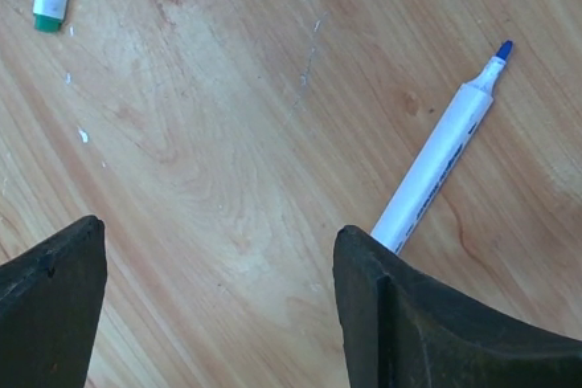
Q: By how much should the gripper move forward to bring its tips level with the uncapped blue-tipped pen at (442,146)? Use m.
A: 0.060 meters.
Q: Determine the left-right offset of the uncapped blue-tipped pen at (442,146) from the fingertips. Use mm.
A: 81 millimeters right.
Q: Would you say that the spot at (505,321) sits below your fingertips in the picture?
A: Yes.
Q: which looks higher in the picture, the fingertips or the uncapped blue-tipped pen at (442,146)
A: The uncapped blue-tipped pen at (442,146).
